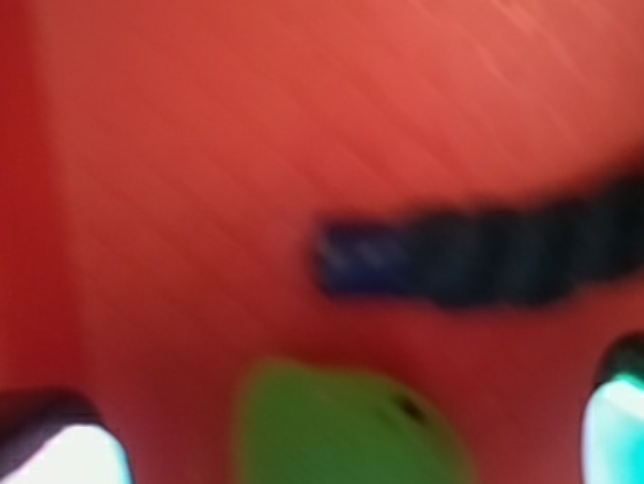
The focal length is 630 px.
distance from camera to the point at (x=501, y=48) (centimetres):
10.0
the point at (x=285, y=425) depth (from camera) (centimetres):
9.6
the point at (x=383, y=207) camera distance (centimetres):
10.7
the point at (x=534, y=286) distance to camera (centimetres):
10.1
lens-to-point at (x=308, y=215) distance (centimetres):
11.0
